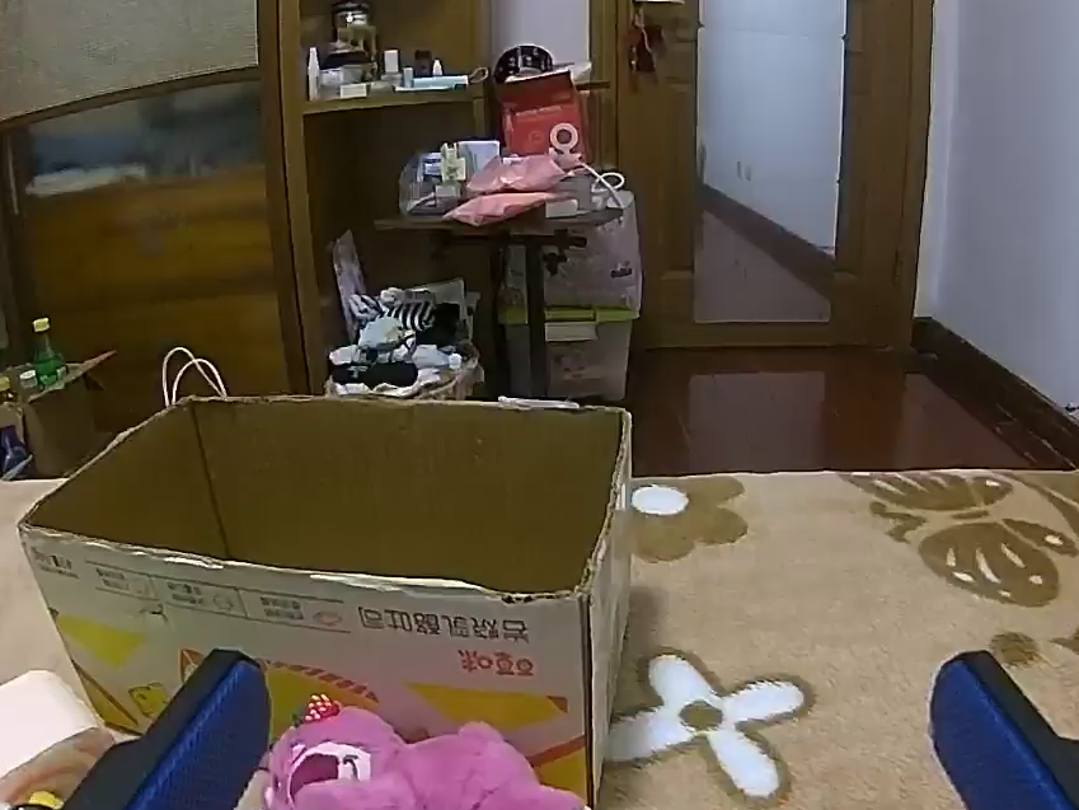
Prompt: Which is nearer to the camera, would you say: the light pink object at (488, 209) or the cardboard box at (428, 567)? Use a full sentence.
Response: Of the light pink object at (488, 209) and the cardboard box at (428, 567), the lower depth value goes to the cardboard box.

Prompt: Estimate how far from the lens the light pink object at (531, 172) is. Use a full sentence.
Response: The light pink object at (531, 172) sits 1200 mm from the camera.

